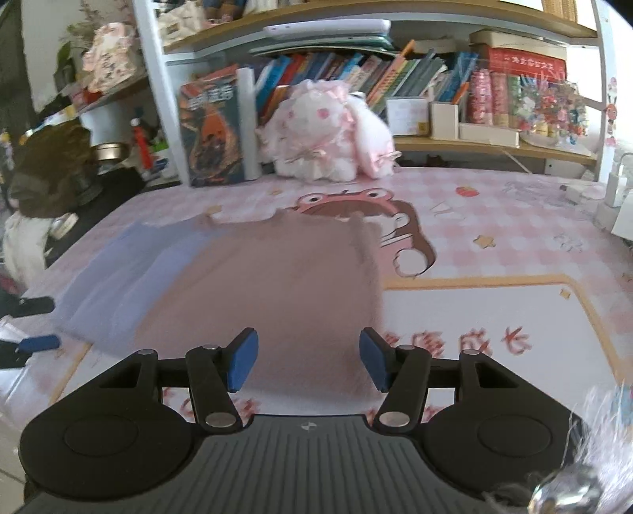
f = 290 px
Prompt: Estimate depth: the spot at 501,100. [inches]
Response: 16.2

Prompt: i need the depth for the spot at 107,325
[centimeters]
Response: 27.0

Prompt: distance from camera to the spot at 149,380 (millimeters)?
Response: 67

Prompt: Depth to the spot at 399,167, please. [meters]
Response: 0.489

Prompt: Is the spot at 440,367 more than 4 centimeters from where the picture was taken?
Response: yep

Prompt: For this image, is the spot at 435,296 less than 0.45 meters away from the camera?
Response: yep

